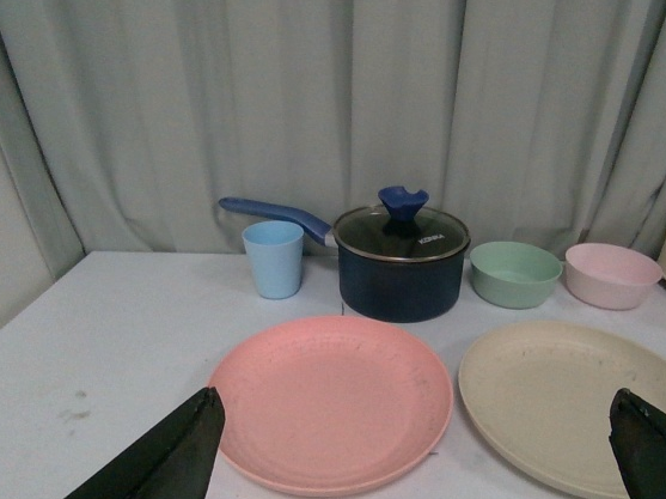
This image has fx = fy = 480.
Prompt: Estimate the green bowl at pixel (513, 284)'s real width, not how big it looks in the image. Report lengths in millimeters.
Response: 110 mm, roughly.

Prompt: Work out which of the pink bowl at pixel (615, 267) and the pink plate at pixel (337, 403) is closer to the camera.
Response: The nearer one is the pink plate.

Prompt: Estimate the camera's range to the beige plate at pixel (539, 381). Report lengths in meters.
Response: About 0.486 m from the camera.

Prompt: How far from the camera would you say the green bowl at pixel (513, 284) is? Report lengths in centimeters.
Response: About 58.8 cm from the camera.

